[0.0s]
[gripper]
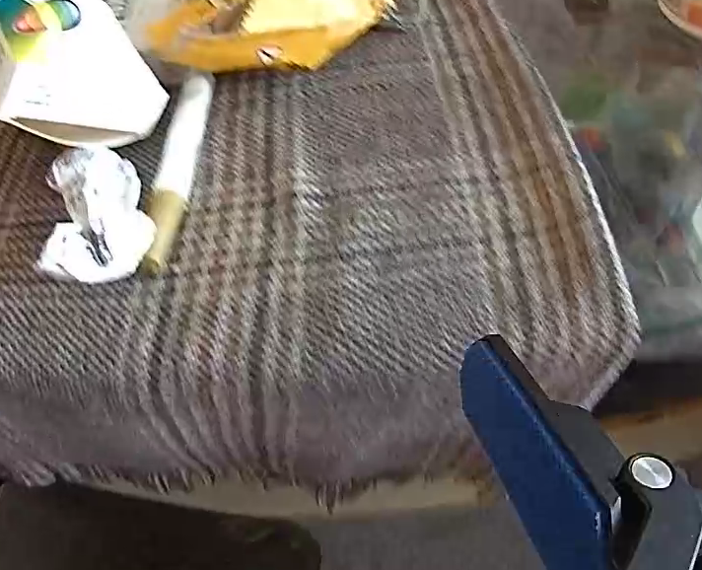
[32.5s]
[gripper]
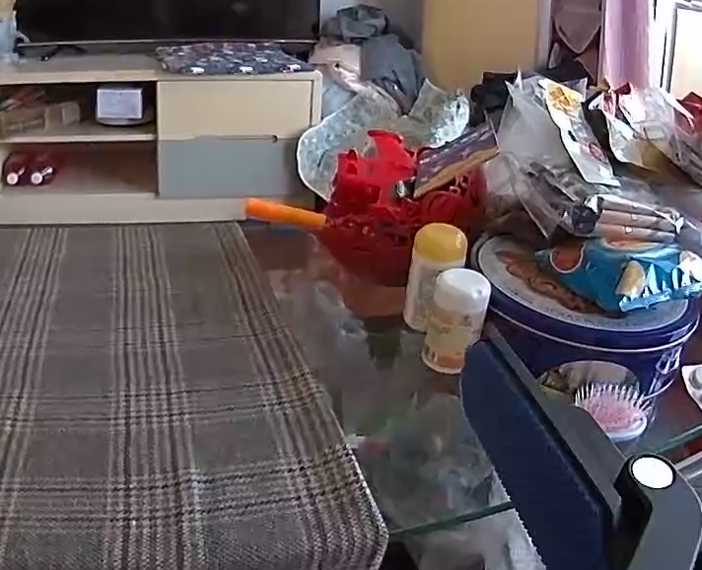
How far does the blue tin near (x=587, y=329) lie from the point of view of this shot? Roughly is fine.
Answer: 487 millimetres
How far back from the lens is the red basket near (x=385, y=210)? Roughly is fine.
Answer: 610 millimetres
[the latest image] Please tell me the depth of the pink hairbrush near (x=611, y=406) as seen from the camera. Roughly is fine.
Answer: 463 millimetres
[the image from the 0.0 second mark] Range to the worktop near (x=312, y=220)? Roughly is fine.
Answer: 215 millimetres
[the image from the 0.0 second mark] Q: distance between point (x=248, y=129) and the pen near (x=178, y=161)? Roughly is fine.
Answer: 35 millimetres
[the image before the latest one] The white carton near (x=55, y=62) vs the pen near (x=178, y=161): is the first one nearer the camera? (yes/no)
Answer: yes
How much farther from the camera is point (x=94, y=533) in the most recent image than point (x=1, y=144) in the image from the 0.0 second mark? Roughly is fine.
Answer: 86 millimetres
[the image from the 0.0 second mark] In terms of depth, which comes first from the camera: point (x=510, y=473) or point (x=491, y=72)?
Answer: point (x=510, y=473)
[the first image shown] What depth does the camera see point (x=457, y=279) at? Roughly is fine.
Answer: 201 millimetres
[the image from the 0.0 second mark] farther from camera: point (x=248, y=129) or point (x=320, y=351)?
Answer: point (x=248, y=129)
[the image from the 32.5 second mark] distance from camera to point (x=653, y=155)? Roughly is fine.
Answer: 617 millimetres
